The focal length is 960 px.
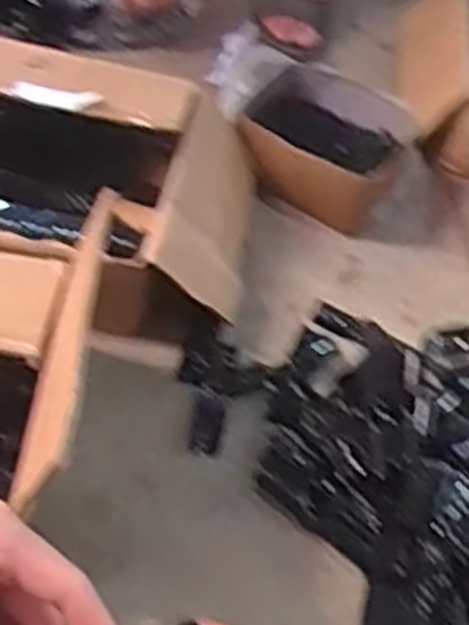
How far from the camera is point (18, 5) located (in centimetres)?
123.3

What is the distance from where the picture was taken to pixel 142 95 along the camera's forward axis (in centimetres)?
102.1

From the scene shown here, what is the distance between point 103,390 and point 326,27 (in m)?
0.66

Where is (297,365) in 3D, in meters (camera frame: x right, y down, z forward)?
(0.067, 0.056, 1.038)

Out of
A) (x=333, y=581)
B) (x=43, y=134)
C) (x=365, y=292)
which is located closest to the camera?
(x=333, y=581)

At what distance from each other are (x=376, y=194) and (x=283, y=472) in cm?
34.7

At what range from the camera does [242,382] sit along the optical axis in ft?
3.40

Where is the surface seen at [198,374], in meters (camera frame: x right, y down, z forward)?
(-0.040, 0.066, 1.036)

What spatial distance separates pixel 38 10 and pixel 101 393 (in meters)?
0.56

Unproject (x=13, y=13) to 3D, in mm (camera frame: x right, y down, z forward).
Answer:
(-290, -394, 1232)

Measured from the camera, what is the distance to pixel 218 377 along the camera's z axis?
3.392ft

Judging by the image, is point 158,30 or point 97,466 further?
point 158,30

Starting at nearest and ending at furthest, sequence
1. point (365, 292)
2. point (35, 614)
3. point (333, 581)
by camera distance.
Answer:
point (35, 614) < point (333, 581) < point (365, 292)

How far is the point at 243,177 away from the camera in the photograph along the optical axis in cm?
112.0

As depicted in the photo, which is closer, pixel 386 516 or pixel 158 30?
pixel 386 516

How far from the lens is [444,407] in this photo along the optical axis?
990 millimetres

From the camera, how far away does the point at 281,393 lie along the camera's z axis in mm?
1014

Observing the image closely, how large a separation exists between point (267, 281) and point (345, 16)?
47.8 cm

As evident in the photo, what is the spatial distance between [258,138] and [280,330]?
22.5cm

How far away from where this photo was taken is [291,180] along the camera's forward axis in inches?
43.67

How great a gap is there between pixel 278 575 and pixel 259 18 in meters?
0.80

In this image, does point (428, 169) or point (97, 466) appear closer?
point (97, 466)

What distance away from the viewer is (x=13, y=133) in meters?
1.03
